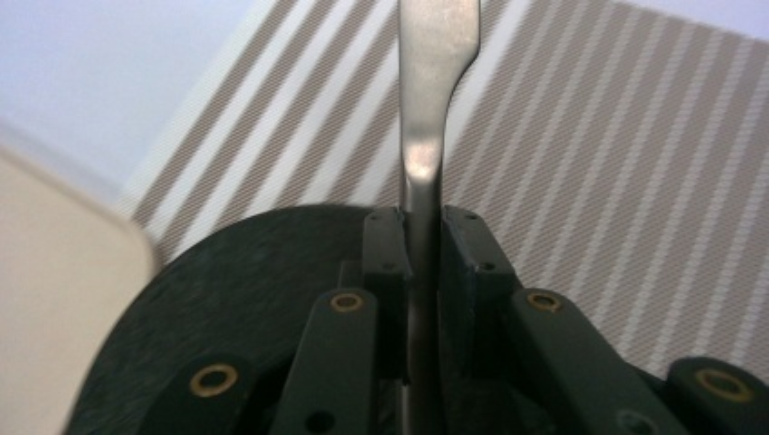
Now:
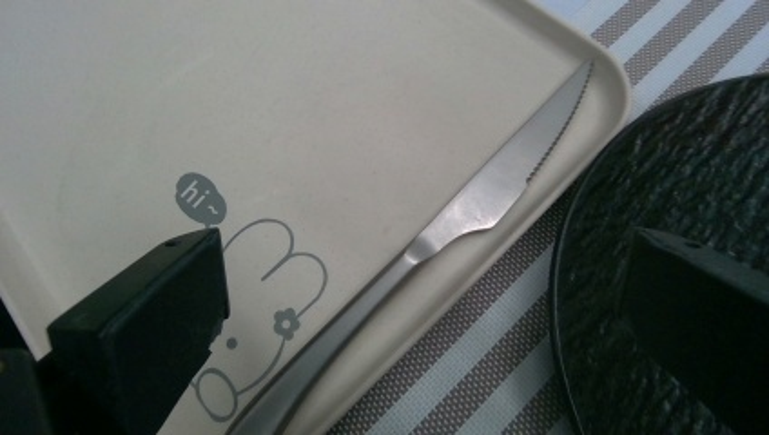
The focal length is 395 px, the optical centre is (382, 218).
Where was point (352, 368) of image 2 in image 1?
out of view
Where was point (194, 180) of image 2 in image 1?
out of view
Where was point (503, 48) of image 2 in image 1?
[71, 231]
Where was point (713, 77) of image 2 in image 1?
[250, 204]
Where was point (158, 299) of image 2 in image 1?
on the gripper
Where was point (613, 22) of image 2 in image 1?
[168, 170]
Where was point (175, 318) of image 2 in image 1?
on the gripper
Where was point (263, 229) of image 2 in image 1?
out of view
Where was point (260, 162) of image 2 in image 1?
out of view
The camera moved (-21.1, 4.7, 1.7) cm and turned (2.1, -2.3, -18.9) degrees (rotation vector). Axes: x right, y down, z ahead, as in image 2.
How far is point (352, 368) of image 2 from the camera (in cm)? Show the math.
Same point in image 1: out of view, so can't triangulate
Depth ≈ 15.4 cm
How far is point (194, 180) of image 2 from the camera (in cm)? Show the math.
Same point in image 1: out of view, so can't triangulate
Depth ≈ 18.7 cm
